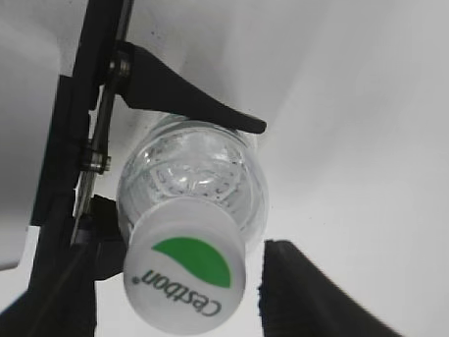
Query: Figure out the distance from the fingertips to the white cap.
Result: 0.7 centimeters.
